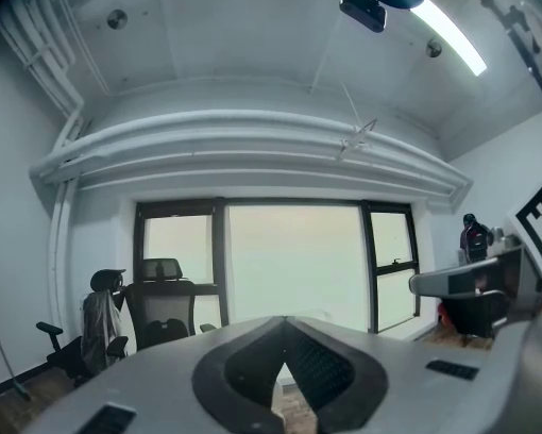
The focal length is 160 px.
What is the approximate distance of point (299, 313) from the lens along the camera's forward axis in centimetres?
149.6

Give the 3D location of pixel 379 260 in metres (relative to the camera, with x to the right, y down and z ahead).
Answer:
(1.391, 0.527, 1.736)

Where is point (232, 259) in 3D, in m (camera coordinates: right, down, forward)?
(-0.400, 0.424, 1.579)

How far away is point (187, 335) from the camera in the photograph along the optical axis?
0.947 meters

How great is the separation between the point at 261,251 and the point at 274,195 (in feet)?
1.999

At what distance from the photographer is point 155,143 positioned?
3.484 feet

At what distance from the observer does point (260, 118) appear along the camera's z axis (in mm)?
983

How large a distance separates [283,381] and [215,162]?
2.097 meters

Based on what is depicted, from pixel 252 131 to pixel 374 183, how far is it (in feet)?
4.709

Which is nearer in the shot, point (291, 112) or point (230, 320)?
point (230, 320)

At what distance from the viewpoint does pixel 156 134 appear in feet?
3.173

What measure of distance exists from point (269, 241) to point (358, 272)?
1148 mm

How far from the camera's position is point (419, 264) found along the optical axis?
5.664ft

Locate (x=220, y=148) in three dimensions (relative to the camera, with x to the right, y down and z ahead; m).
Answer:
(-0.399, -0.546, 1.215)

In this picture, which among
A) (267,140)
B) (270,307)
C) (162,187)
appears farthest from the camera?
(270,307)

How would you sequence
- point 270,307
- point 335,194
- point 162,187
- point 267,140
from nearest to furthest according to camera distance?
point 267,140
point 162,187
point 270,307
point 335,194

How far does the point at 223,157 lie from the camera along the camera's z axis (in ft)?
4.686

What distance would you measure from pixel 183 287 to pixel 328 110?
2384mm

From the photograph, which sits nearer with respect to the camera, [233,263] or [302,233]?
[233,263]

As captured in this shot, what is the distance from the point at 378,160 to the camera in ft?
4.494

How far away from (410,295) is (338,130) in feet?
7.890

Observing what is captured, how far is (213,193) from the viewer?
1.544 m
